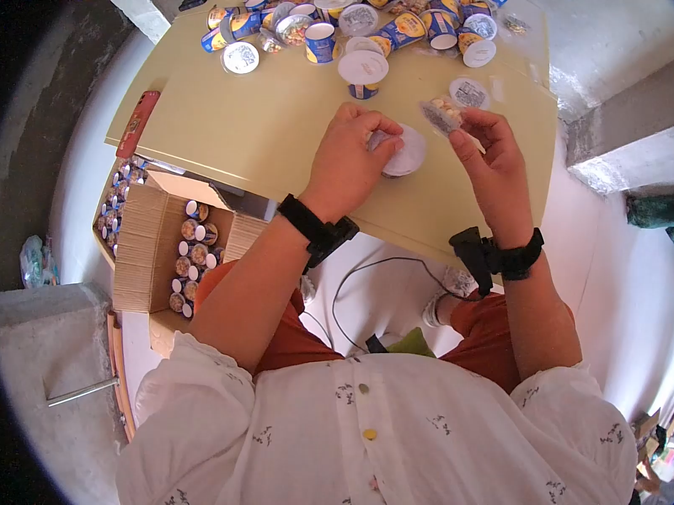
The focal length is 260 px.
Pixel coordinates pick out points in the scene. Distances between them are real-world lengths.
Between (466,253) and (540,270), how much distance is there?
91mm

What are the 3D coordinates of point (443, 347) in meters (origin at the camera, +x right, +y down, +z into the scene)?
(0.330, 0.306, 0.737)

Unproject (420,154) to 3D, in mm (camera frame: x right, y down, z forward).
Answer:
(100, -122, 291)

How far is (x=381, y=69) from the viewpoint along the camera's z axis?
11.56 inches

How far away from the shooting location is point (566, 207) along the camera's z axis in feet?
2.34

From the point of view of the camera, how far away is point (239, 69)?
366mm

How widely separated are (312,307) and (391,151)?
59.9 cm

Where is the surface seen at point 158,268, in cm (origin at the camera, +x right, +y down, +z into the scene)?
(-57.1, 5.1, 67.5)

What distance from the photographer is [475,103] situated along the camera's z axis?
311 millimetres

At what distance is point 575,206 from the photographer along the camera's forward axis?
0.71 m

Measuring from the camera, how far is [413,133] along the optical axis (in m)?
0.29

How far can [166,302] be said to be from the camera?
71.9 cm

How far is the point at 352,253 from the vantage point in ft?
2.57

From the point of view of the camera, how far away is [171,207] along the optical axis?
2.316ft

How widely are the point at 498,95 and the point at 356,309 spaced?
2.215ft
